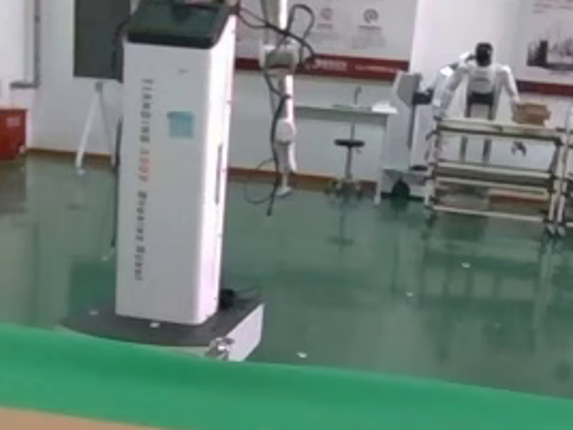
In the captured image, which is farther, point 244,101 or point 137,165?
point 244,101

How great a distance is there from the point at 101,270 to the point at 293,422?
369.6cm

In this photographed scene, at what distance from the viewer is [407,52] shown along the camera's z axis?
637.7cm

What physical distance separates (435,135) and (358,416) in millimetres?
5421

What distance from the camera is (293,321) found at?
3.588 metres

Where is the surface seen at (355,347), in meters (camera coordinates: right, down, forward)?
(0.280, 0.536, 3.336)

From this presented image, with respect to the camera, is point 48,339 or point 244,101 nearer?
point 48,339

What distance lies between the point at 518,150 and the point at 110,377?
553.2 cm

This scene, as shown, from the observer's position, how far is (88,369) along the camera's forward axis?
30.85 inches

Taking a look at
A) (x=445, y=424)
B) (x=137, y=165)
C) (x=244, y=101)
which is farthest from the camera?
(x=244, y=101)

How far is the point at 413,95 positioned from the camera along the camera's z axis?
20.250 feet

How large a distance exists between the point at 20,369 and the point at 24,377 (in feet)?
0.067

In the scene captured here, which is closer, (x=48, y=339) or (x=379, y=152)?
(x=48, y=339)

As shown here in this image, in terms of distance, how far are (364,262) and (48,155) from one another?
3.523 meters

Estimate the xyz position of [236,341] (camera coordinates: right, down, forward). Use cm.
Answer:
(-16.2, 41.2, 270.1)

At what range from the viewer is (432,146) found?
19.669 ft

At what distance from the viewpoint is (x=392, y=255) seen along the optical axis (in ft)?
15.959

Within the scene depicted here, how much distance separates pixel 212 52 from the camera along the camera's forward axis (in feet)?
8.195

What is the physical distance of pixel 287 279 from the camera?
4.235 m

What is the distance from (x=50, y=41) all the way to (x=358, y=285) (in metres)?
4.012

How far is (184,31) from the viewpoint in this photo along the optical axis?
252.7 cm

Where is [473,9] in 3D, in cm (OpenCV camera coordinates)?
(136.1, -147.1, 628.8)

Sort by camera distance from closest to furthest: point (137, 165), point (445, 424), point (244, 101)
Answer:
point (445, 424)
point (137, 165)
point (244, 101)
